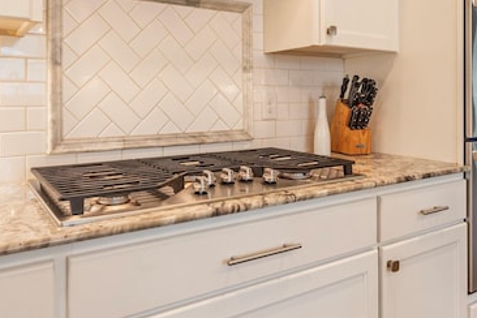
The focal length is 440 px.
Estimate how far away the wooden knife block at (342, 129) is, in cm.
204.3
